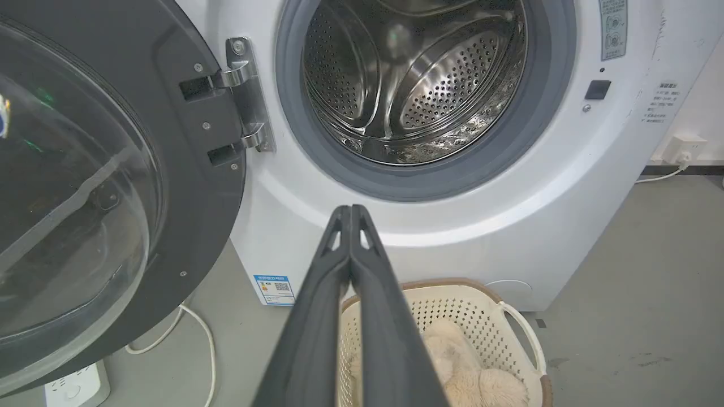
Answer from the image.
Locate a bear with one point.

(452,351)

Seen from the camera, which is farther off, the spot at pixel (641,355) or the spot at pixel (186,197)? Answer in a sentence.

Of the spot at pixel (641,355) and the spot at pixel (186,197), the one sitting further away is the spot at pixel (641,355).

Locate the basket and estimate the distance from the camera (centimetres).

(452,294), 51.2 cm

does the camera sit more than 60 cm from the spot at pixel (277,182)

No

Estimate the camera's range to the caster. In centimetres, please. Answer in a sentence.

There isn't a caster in this view.

